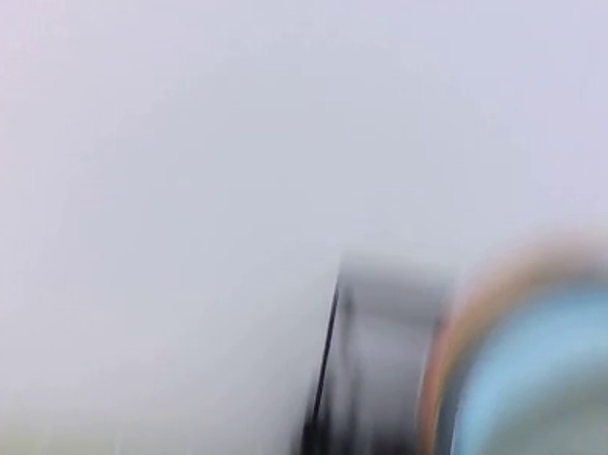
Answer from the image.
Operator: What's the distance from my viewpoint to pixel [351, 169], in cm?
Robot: It's about 59.6 cm away.
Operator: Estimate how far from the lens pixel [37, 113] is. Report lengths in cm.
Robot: 59.1 cm, roughly.
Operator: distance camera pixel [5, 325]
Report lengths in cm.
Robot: Roughly 64.0 cm from the viewpoint.
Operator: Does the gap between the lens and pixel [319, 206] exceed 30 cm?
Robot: Yes
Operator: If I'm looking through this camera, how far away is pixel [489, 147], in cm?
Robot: 58.9 cm.
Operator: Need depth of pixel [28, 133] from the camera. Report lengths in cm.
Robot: Looks like 59.5 cm.
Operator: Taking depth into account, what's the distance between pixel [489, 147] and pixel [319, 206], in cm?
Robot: They're about 11.5 cm apart.
